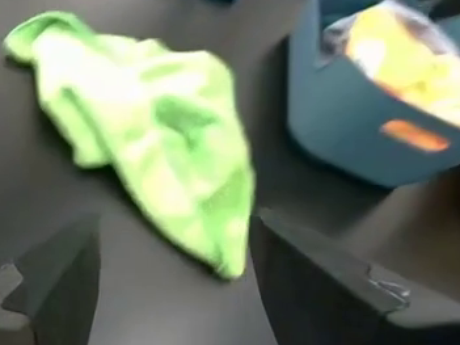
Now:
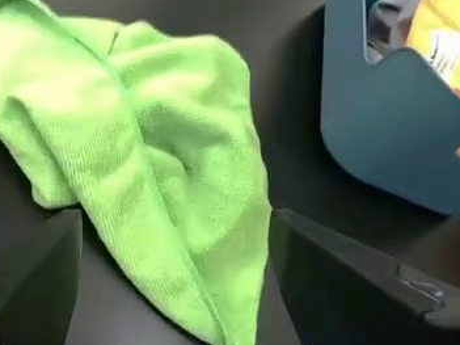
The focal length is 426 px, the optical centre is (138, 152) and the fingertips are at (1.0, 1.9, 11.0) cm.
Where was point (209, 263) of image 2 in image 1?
[207, 207]
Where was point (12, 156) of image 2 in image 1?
[59, 130]
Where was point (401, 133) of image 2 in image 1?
[343, 118]
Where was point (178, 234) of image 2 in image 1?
[184, 187]
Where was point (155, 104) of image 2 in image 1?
[165, 95]
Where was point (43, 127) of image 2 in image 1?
[88, 106]
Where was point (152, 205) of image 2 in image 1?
[165, 164]
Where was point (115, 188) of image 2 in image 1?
[139, 151]
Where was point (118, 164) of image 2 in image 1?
[141, 134]
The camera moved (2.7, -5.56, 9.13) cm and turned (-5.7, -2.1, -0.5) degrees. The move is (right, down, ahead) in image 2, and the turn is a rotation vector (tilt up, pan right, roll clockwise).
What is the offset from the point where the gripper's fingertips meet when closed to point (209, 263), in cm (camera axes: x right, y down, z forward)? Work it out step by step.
In image 1: (207, 207)
Lens distortion: small
With the camera's turn undone = (207, 207) rotated by (5.7, 2.1, 0.5) degrees = (222, 165)
Disparity in y = 165 - 263 = -98 px
Pixels from centre = 165 - 152 = 13 px
Depth = (focal length * move down - pixels from centre * move ahead) / disparity = (426 * (-5.56) - 13 * 9.13) / (-98) = (-2368.56 - 118.69) / (-98) = -2487.25 / (-98) = 25.4 cm
Right of the camera = (x - centre x) * depth / focal length = (209 - 138) * 25.4 / 426 = 4.2 cm
Down from the camera = (y - centre y) * depth / focal length = (263 - 152) * 25.4 / 426 = 6.6 cm
Offset = (right, down, depth) - fingertips = (4.2, 6.6, 25.4) - (1.0, 1.9, 11.0) = (3.2, 4.7, 14.4) cm
Between the fingers? no
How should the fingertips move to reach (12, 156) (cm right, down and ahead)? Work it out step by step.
In image 1: (59, 130)
Lens distortion: small
With the camera's turn undone = (59, 130) rotated by (5.7, 2.1, 0.5) degrees = (75, 87)
Disparity in y = 87 - 156 = -69 px
Pixels from centre = 87 - 152 = -65 px
Depth = (focal length * move down - pixels from centre * move ahead) / disparity = (426 * (-5.56) - (-65) * 9.13) / (-69) = (-2368.56 - (-593.45)) / (-69) = -1775.11 / (-69) = 25.7 cm
Right of the camera = (x - centre x) * depth / focal length = (12 - 138) * 25.7 / 426 = -7.6 cm
Down from the camera = (y - centre y) * depth / focal length = (156 - 152) * 25.7 / 426 = 0.2 cm
Offset = (right, down, depth) - fingertips = (-7.6, 0.2, 25.7) - (1.0, 1.9, 11.0) = (-8.6, -1.7, 14.7) cm
Between the fingers? no
